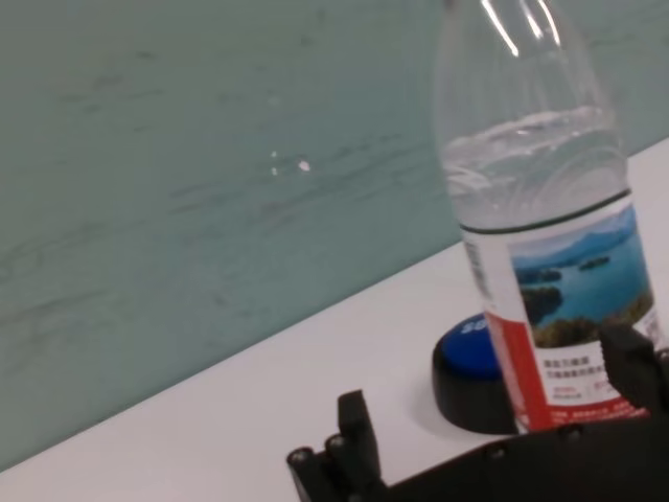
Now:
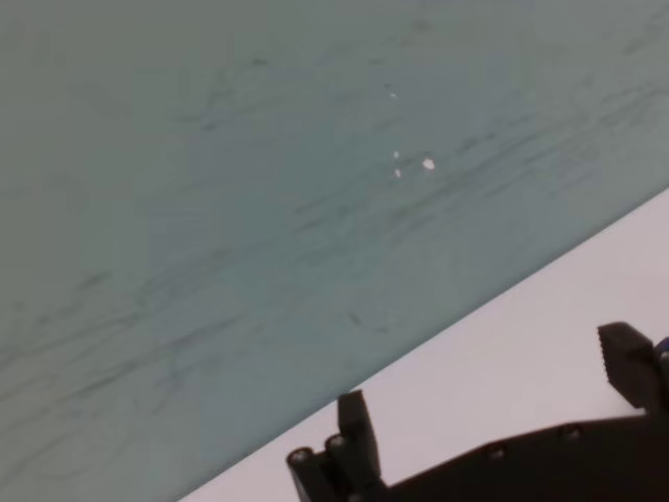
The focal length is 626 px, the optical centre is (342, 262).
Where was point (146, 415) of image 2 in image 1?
[0, 375]
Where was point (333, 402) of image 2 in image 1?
[192, 379]
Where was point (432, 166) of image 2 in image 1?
[307, 169]
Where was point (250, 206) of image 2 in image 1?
[124, 185]
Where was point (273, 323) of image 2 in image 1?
[138, 299]
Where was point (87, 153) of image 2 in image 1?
out of view
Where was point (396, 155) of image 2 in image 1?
[274, 154]
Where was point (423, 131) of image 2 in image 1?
[301, 135]
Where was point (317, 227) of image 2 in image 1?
[190, 212]
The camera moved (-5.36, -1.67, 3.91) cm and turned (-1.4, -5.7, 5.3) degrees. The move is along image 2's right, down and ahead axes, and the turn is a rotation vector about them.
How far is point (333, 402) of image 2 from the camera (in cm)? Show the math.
Same point in image 1: (192, 379)
Lens distortion: small
Corrected for the turn = (192, 379) rotated by (1.4, 5.7, -5.3) degrees = (267, 372)
Parallax in x = 267 − 333 = -66 px
Pixels from centre = 267 − 342 = -75 px
Depth = (focal length × move right − pixels from centre × move ahead) ÷ parallax = (626 × (-5.36) − (-75) × 3.91) ÷ (-66) = (-3355.36 − (-293.25)) ÷ (-66) = -3062.11 ÷ (-66) = 46.4 cm
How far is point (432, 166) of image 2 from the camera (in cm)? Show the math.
Same point in image 1: (307, 169)
Lens distortion: small
Corrected for the turn = (307, 169) rotated by (1.4, 5.7, -5.3) degrees = (360, 154)
Parallax in x = 360 − 432 = -72 px
Pixels from centre = 360 − 342 = 18 px
Depth = (focal length × move right − pixels from centre × move ahead) ÷ parallax = (626 × (-5.36) − 18 × 3.91) ÷ (-72) = (-3355.36 − 70.38) ÷ (-72) = -3425.74 ÷ (-72) = 47.6 cm
